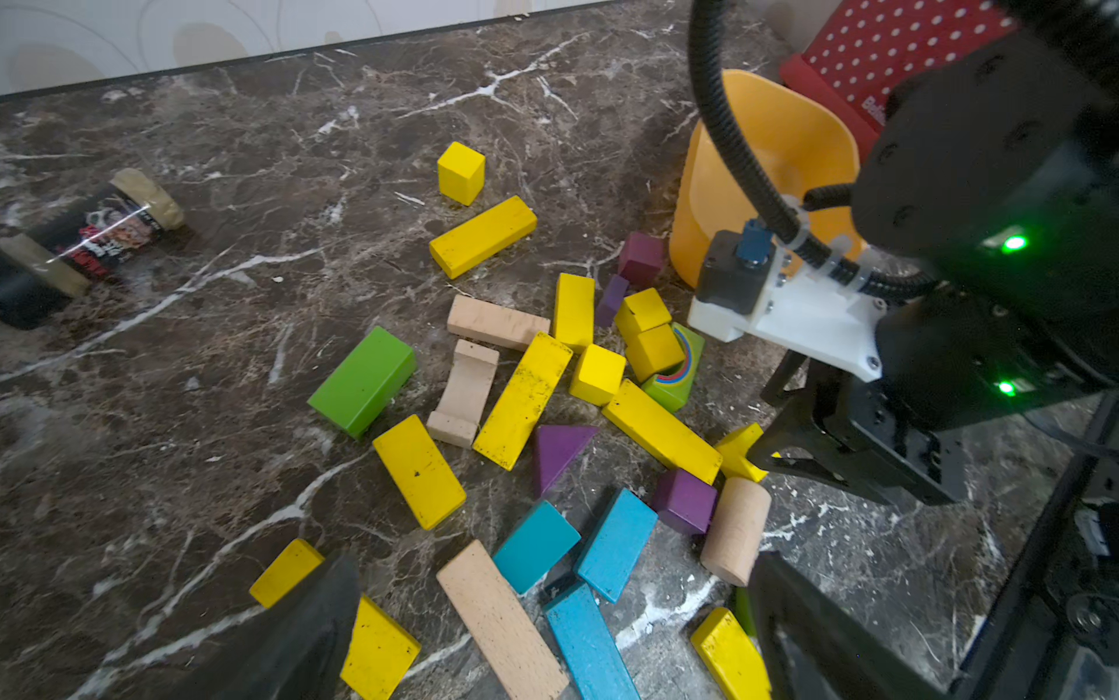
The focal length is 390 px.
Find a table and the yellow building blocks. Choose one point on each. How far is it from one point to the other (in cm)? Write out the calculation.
Table: at (182, 395), depth ≈ 24.5 cm
Yellow building blocks: at (523, 401), depth ≈ 26.8 cm
Gap across the image ≈ 21.2 cm
Depth gap = 26.8 − 24.5 = 2.3 cm
Straight-line distance = √(gap across the image² + depth gap²) = √(21.2² + 2.3²) = 21.3 cm
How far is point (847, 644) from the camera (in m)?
0.067
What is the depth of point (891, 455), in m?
0.174
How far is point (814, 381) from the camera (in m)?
0.205
